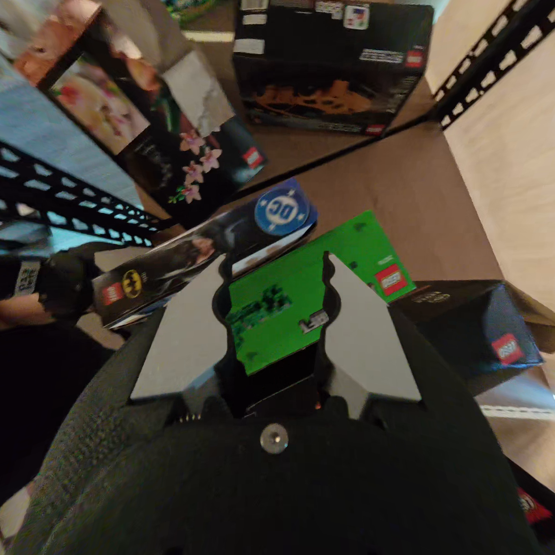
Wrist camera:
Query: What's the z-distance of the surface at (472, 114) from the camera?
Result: 395mm
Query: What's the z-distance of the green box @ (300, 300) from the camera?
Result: 186mm
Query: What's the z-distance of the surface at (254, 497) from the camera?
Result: 41mm
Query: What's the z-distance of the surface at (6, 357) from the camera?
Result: 363mm
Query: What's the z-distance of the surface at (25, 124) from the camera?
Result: 1668mm
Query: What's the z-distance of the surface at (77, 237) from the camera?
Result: 1534mm
